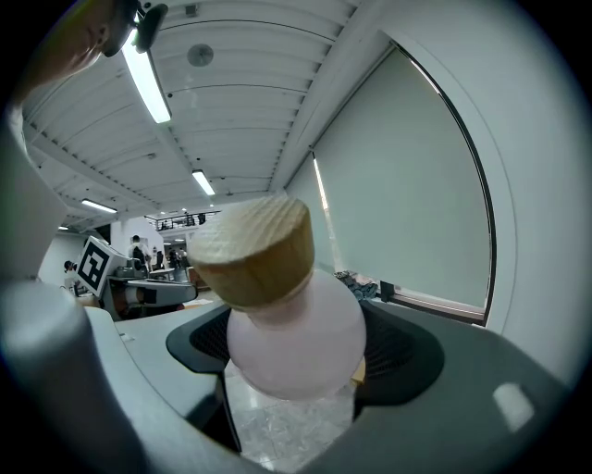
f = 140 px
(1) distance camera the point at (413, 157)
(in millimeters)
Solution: 746 millimeters.
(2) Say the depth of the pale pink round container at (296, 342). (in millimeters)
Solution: 55 millimeters.
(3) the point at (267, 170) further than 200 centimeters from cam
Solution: Yes.
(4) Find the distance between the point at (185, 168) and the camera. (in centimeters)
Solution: 208.4 centimeters.
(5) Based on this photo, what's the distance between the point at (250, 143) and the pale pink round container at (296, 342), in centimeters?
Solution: 283.3 centimeters.
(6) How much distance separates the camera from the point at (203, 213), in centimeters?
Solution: 421.2 centimeters.
